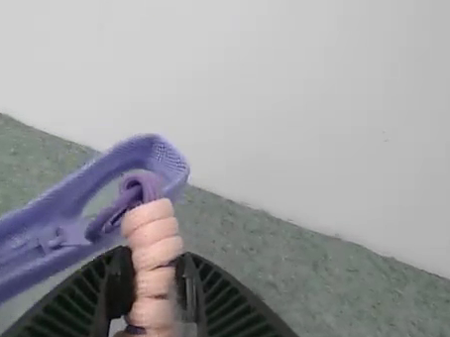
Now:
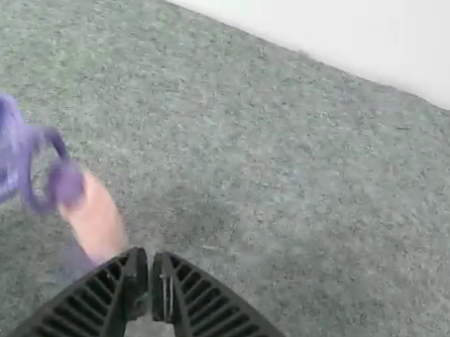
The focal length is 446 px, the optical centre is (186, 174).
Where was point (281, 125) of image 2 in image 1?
[250, 266]
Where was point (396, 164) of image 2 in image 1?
[350, 298]
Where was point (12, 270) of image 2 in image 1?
out of view
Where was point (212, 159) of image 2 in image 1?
hidden
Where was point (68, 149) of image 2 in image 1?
hidden
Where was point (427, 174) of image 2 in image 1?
[378, 308]
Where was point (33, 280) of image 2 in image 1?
out of view
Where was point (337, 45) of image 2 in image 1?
[290, 204]
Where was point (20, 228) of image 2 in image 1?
out of view
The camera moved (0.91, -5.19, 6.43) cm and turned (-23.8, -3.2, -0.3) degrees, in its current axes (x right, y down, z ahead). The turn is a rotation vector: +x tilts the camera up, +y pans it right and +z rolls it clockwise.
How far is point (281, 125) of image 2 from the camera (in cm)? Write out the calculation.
In image 1: (250, 266)
Lens distortion: small
Without the rotation = (250, 266) rotated by (23.8, 3.2, 0.3) degrees = (276, 78)
Disparity in y = 78 - 125 = -47 px
Pixels from centre = 78 - 174 = -96 px
Depth = (focal length * move down - pixels from centre * move ahead) / disparity = (446 * (-5.19) - (-96) * 6.43) / (-47) = (-2314.74 - (-617.28)) / (-47) = -1697.46 / (-47) = 36.1 cm
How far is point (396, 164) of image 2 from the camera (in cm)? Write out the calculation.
In image 1: (350, 298)
Lens distortion: small
Without the rotation = (350, 298) rotated by (23.8, 3.2, 0.3) degrees = (374, 111)
Disparity in y = 111 - 164 = -53 px
Pixels from centre = 111 - 174 = -63 px
Depth = (focal length * move down - pixels from centre * move ahead) / disparity = (446 * (-5.19) - (-63) * 6.43) / (-53) = (-2314.74 - (-405.09)) / (-53) = -1909.65 / (-53) = 36.0 cm
